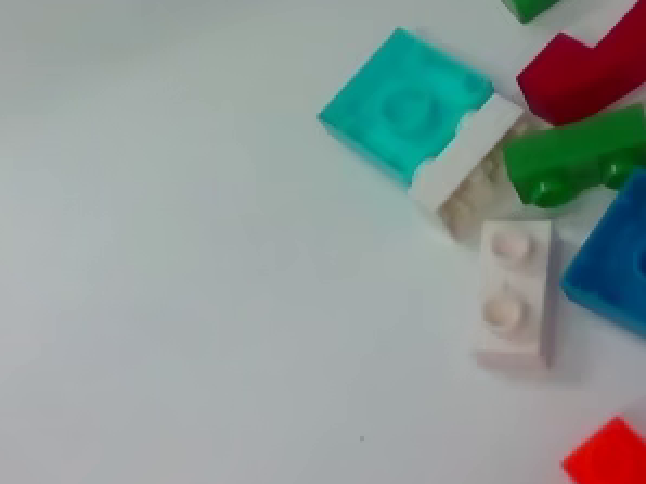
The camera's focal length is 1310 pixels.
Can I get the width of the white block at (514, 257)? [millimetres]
14 mm
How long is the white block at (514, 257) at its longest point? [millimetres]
33 mm
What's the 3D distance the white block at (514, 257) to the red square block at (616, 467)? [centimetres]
5.1 cm
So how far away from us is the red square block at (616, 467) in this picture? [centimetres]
26.2 cm
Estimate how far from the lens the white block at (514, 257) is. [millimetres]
291 mm
